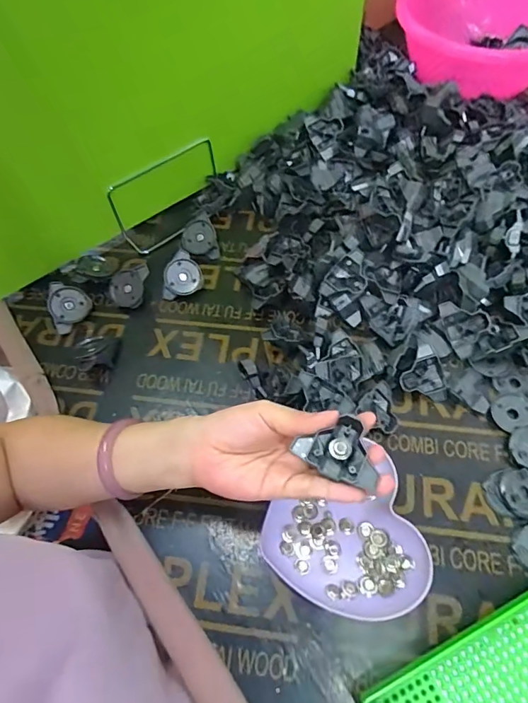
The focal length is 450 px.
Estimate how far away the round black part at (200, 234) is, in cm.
57.5
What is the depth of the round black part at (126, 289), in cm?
54.1
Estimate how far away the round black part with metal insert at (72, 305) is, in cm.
53.1
